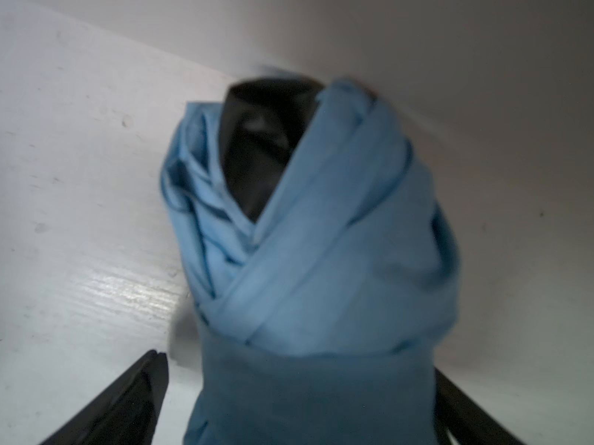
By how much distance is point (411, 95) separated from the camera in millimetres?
88

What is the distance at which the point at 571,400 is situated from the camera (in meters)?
0.119

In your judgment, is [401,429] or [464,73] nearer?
[401,429]

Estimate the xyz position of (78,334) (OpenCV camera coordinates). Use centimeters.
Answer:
(-8.7, 4.2, 9.4)

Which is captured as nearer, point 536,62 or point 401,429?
point 401,429

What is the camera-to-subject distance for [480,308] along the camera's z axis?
0.108m

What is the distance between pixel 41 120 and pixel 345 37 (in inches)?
4.14

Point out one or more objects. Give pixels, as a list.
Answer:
- blue folded umbrella (307, 250)

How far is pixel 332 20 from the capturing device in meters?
0.080

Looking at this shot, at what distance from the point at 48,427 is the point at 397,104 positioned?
184 mm

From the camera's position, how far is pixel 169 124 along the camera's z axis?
0.083 metres

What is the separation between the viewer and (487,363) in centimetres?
11.3

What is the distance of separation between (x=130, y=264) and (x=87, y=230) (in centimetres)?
1.9

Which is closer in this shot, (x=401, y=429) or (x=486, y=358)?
(x=401, y=429)

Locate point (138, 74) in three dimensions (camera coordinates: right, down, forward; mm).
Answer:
(-53, -46, 79)

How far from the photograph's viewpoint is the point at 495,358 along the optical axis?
11.3 cm

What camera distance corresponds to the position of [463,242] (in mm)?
102

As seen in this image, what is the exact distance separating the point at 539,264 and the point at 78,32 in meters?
0.184
